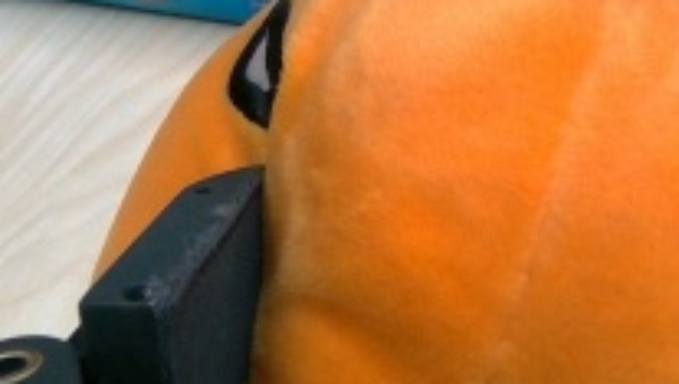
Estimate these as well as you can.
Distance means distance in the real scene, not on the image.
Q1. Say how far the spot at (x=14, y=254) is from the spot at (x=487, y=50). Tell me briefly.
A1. approx 18.4 cm

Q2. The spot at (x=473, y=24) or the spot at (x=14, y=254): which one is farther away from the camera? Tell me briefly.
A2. That's the spot at (x=14, y=254).

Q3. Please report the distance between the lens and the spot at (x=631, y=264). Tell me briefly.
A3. Depth: 7.1 cm.

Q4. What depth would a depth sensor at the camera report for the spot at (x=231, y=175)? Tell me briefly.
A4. Maybe 9.2 cm.

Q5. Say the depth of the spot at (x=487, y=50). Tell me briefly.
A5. I'd estimate 7.7 cm.

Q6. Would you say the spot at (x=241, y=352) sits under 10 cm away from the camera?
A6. yes

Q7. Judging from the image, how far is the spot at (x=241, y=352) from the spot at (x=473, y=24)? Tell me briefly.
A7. I get 4.6 cm.

